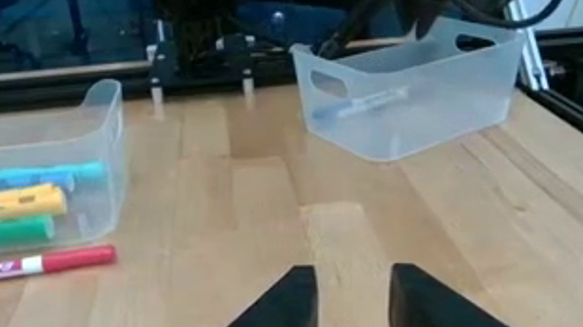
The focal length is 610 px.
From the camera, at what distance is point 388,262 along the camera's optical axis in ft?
1.31

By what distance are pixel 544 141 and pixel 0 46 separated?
315.4 cm

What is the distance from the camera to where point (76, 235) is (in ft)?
1.45

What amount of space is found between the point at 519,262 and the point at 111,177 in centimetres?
28.9

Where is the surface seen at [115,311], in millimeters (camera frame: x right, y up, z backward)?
(-107, -90, -368)

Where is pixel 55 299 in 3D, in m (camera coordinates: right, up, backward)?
(-0.148, -0.086, -0.381)

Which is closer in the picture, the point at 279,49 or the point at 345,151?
the point at 345,151

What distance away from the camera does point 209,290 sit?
0.38m

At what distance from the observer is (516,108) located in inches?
25.43

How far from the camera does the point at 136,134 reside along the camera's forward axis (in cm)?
63.3

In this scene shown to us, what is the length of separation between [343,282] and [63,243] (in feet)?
0.68

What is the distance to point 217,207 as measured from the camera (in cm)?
48.1

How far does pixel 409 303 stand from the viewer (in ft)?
0.29

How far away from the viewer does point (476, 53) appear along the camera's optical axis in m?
0.54

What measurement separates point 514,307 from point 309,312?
0.30 m

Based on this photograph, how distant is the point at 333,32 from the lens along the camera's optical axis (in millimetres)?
745

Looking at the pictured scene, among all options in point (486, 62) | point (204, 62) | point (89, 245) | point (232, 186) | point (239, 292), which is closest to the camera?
point (239, 292)

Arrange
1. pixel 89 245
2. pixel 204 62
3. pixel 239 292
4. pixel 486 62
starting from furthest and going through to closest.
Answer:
pixel 204 62 > pixel 486 62 > pixel 89 245 > pixel 239 292

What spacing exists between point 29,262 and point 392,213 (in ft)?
0.84

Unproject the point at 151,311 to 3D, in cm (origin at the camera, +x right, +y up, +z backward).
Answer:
(-8.5, -8.9, -36.6)

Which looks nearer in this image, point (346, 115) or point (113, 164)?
point (113, 164)

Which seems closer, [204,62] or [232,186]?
[232,186]

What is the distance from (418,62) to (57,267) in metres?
0.45
